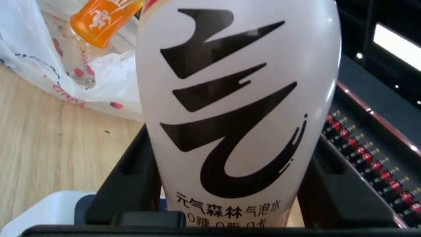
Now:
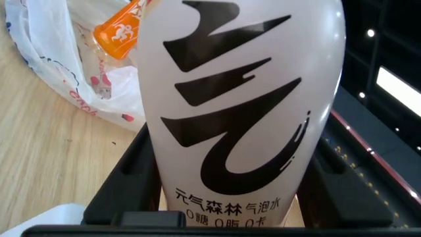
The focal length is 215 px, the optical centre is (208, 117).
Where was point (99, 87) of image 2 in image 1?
[84, 78]
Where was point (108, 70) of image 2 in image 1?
[91, 60]
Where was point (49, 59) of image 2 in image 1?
[24, 55]
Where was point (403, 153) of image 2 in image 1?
[402, 109]
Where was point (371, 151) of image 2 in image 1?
[371, 111]
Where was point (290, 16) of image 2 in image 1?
moved
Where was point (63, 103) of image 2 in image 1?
[48, 98]
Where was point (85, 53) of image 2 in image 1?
[65, 45]
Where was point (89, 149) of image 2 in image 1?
[82, 140]
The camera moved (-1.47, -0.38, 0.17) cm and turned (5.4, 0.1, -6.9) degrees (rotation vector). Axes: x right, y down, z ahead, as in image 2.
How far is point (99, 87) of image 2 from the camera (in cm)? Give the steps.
In image 1: (84, 78)
Lens distortion: small
With the camera's turn undone = (84, 78) rotated by (-5.4, -0.1, 6.9) degrees = (90, 84)
Disparity in x = 90 - 99 = -9 px, too small to triangulate
Estimated depth ≈ 31.5 cm
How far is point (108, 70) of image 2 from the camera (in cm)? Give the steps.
In image 1: (91, 60)
Lens distortion: small
With the camera's turn undone = (91, 60) rotated by (-5.4, -0.1, 6.9) degrees = (100, 68)
Disparity in x = 100 - 108 = -8 px, too small to triangulate
Estimated depth ≈ 36.5 cm
